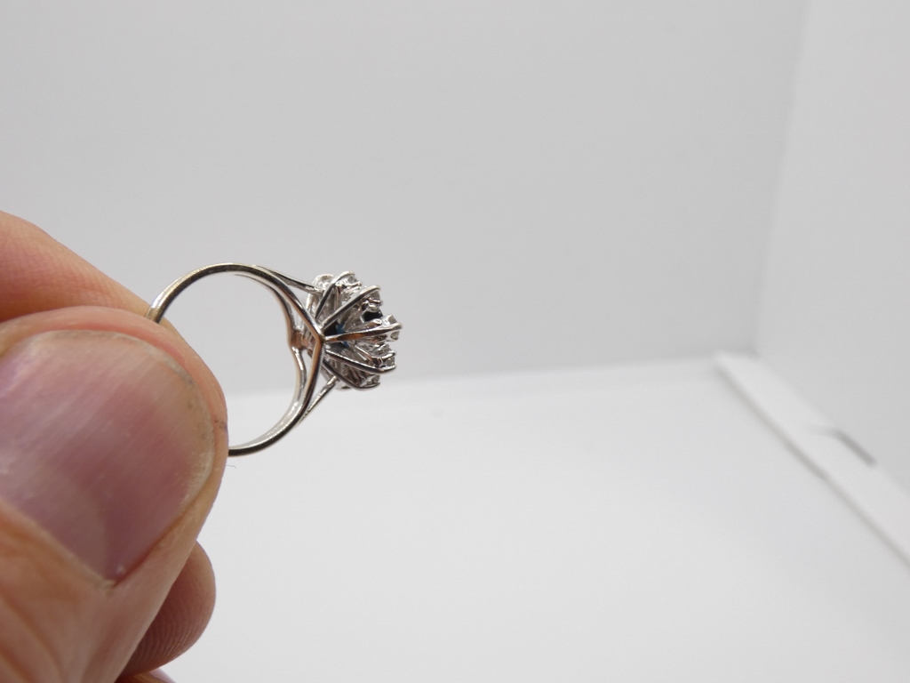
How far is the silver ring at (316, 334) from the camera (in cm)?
7.4
